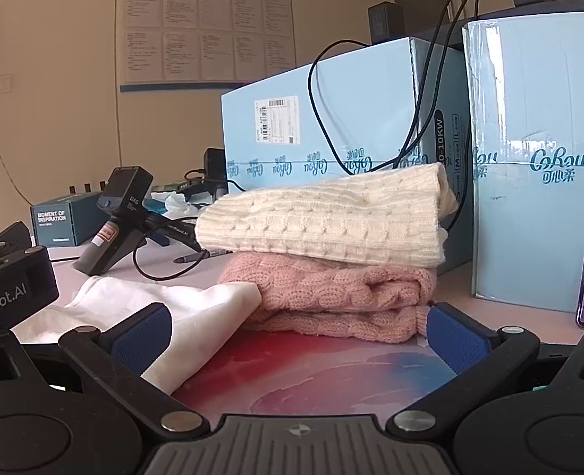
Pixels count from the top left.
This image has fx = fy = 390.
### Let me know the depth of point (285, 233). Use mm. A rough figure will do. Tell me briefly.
Point (285, 233) appears at a camera distance of 344 mm.

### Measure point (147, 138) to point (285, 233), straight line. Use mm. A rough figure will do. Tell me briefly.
The straight-line distance between point (147, 138) and point (285, 233) is 1881 mm.

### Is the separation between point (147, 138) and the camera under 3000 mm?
Yes

